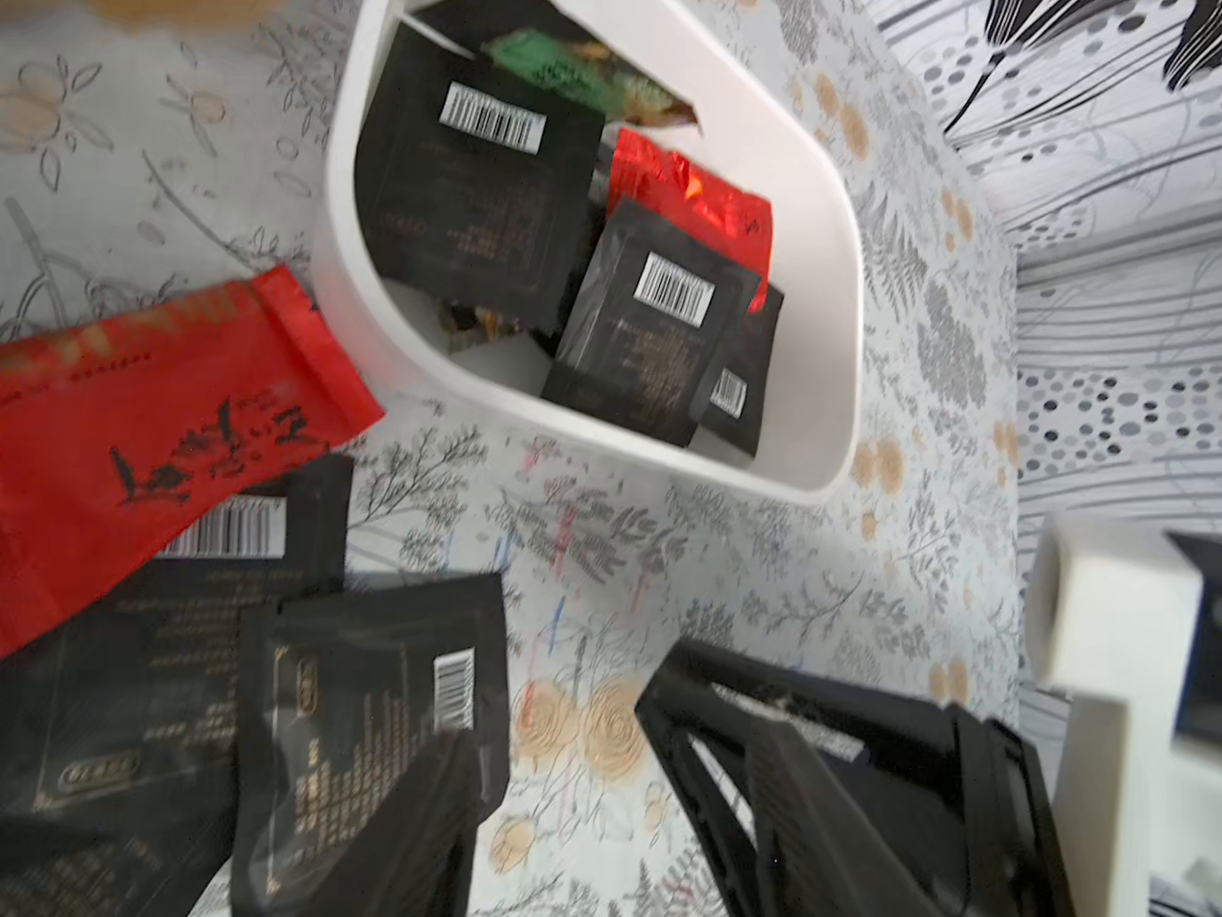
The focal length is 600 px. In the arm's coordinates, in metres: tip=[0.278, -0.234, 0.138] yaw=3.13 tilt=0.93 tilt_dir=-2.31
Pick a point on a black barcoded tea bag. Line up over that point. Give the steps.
Black barcoded tea bag: at (662, 298)
Spot straight below the gripper: (350, 643)
Gap right in the picture ≈ 0.102 m
Gap up in the picture ≈ 0.114 m
Picture right, in the arm's axes = (cos(yaw), sin(yaw)) = (cos(3.13), sin(3.13)) = (-1.000, 0.012)
Picture up, in the arm's axes = (-sin(yaw), cos(yaw)) = (-0.012, -1.000)
Move = gap right * picture right + gap up * picture up = 0.102 * (-1.000, 0.012) + 0.114 * (-0.012, -1.000) = (-0.103, -0.113) m
New position = tip + move = (0.278, -0.234) + (-0.103, -0.113) = (0.175, -0.347) m
Length of the move = sqrt((-0.103)^2 + (-0.113)^2) = 0.153 m
Lined up to begin with (within 0.02 m)? 0.153 >= 0.02, so no
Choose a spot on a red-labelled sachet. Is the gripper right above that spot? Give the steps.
Red-labelled sachet: at (49, 451)
Spot straight below the gripper: (350, 643)
Gap right in the picture ≈ -0.071 m
Gap up in the picture ≈ 0.047 m
Picture right, in the arm's axes = (cos(yaw), sin(yaw)) = (cos(3.13), sin(3.13)) = (-1.000, 0.012)
Picture up, in the arm's axes = (-sin(yaw), cos(yaw)) = (-0.012, -1.000)
Move = gap right * picture right + gap up * picture up = -0.071 * (-1.000, 0.012) + 0.047 * (-0.012, -1.000) = (0.070, -0.048) m
New position = tip + move = (0.278, -0.234) + (0.070, -0.048) = (0.348, -0.282) m
Length of the move = sqrt(0.070^2 + (-0.048)^2) = 0.085 m
Lined up (within 0.02 m)? 0.085 >= 0.02, so no
